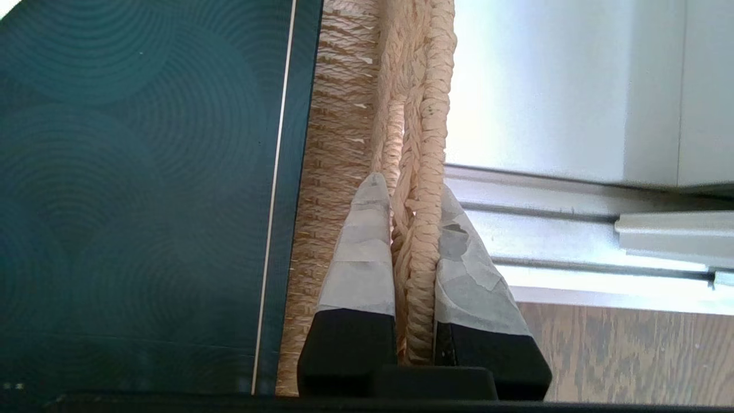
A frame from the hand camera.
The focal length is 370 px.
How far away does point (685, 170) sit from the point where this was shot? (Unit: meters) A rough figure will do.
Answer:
It's roughly 0.28 meters from the lens.
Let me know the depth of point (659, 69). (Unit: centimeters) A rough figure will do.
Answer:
30 centimeters or so.
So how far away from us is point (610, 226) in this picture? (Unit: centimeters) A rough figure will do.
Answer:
Roughly 30 centimeters from the viewpoint.
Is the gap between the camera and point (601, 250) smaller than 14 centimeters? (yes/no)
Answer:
no
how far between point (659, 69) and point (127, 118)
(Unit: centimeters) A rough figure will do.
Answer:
Roughly 38 centimeters.
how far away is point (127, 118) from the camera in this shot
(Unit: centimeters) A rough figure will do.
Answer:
Looks like 18 centimeters.
